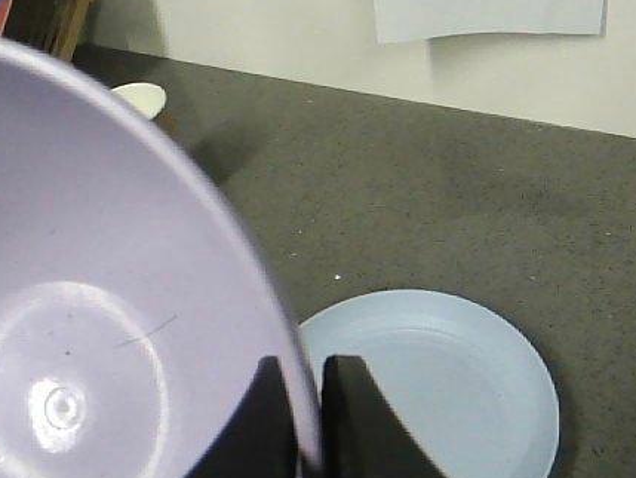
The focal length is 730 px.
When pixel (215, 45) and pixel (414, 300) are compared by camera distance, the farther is pixel (215, 45).
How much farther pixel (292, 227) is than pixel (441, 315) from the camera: 0.151 m.
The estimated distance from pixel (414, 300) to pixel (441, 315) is 0.025 m.
